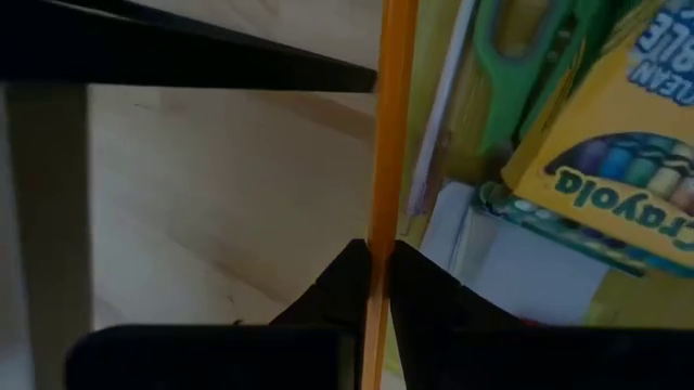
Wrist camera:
**Question:** Please estimate how far the yellow-and-green crayon box at (607, 142) lies from pixel (144, 151). Round it. Write numbers in words.
**Answer:** eleven inches

**Question:** which of the yellow-and-green crayon box at (607, 142) and pixel (205, 135) does the camera see from farther away
**Answer:** pixel (205, 135)

**Question:** How much is the distance from pixel (205, 135) to pixel (221, 15)? Round it. Write numbers in words.
**Answer:** three inches

**Question:** what's the real distance pixel (628, 22) to pixel (675, 182)
Round it. Write numbers in words.
**Answer:** two inches

**Question:** how far behind pixel (586, 107), depth-wise, is pixel (144, 151)? Round it. Write numbers in words.
**Answer:** six inches

